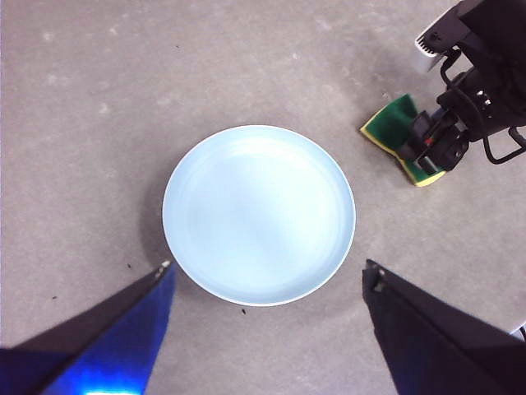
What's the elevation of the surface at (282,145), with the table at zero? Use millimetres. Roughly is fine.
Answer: 15
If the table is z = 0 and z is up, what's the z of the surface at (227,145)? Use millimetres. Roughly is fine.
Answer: 18
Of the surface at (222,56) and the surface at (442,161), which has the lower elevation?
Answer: surface at (222,56)
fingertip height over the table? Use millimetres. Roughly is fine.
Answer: 254
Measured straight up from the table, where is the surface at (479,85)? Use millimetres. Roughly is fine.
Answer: 140
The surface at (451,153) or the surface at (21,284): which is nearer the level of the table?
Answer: surface at (21,284)
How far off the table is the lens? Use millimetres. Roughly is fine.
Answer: 386
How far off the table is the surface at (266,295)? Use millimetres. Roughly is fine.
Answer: 15
